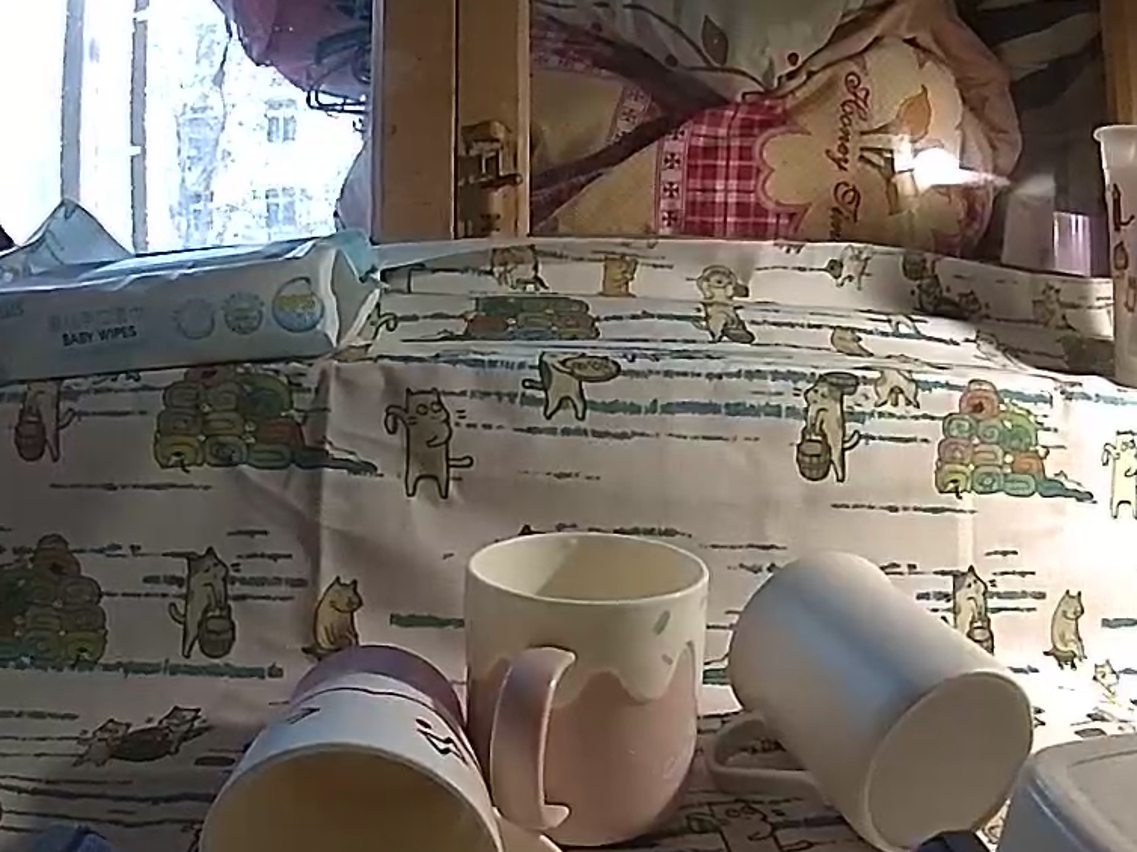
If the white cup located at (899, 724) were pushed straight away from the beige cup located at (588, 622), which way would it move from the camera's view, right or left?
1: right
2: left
1
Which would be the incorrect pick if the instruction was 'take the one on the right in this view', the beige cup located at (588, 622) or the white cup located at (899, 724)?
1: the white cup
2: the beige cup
2
